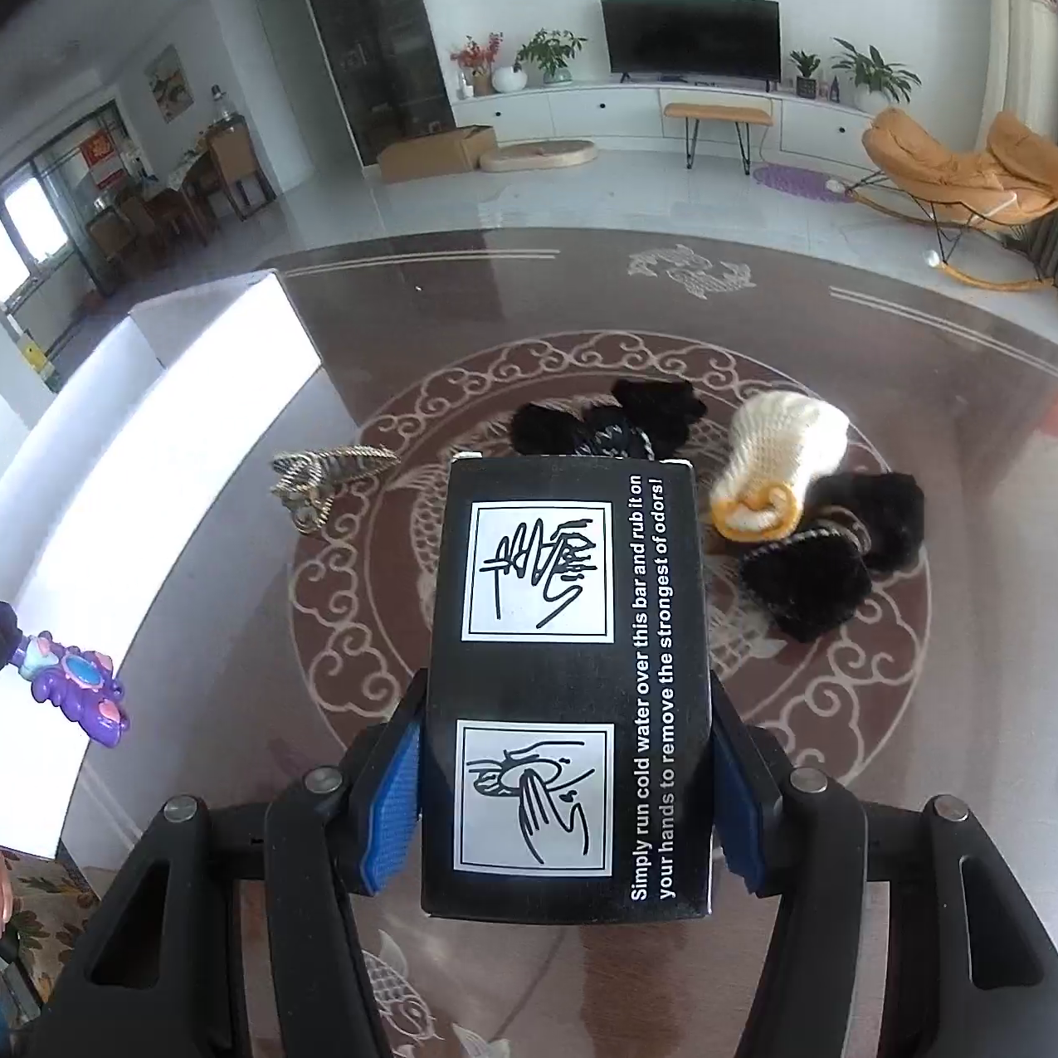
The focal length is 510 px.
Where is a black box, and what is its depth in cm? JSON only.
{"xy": [568, 778], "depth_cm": 9.3}
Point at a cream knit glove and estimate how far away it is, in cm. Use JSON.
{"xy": [785, 437], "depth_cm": 22.9}
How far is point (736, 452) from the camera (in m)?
0.239
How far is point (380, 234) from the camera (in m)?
1.841
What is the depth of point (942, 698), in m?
0.191
